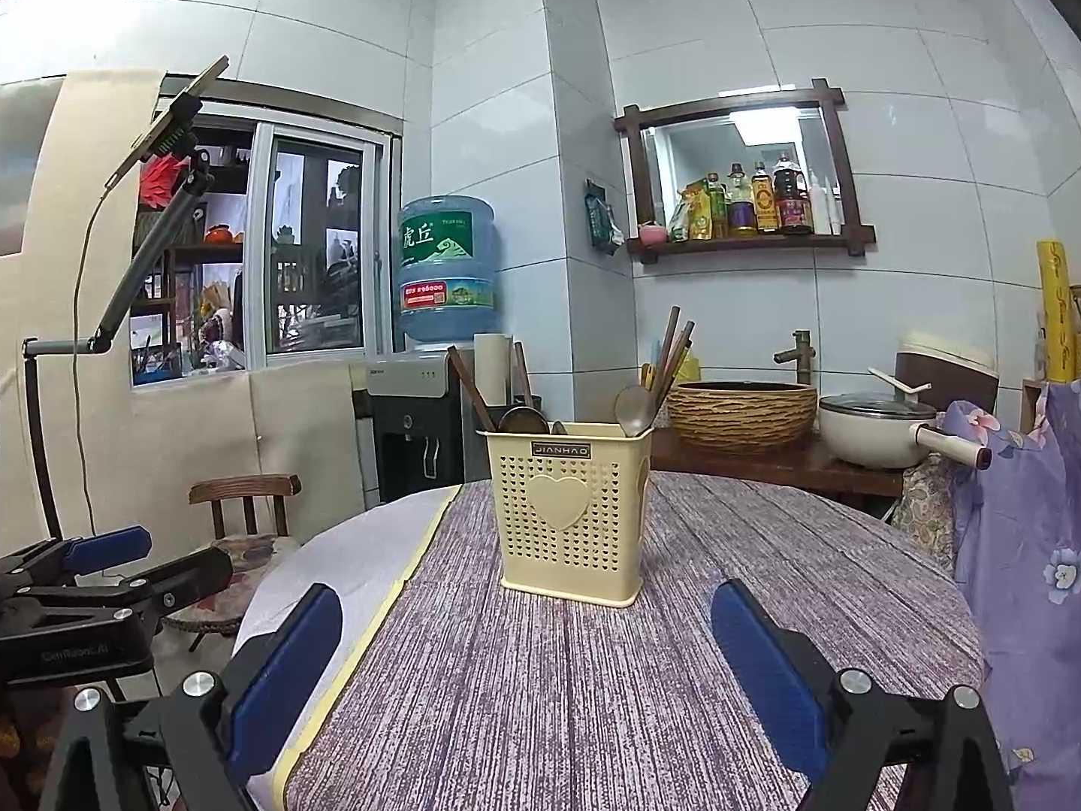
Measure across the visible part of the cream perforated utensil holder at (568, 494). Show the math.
Real size ≈ 13.4 cm
Edge pixels: (495, 508), (643, 517)
Apparent size = sqrt((643 - 495)^2 + (517 - 508)^2) = 148 px
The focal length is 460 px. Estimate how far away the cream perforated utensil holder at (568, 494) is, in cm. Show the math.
Distance from the camera = focal length * real size / apparent size = 460 * 13.4 / 148 = 41.6 cm
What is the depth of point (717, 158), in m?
1.13
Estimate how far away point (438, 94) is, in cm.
123.0
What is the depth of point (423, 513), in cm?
65.8
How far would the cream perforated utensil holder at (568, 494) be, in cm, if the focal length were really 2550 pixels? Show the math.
Distance from the camera = focal length * real size / apparent size = 2550 * 13.4 / 148 = 230.9 cm
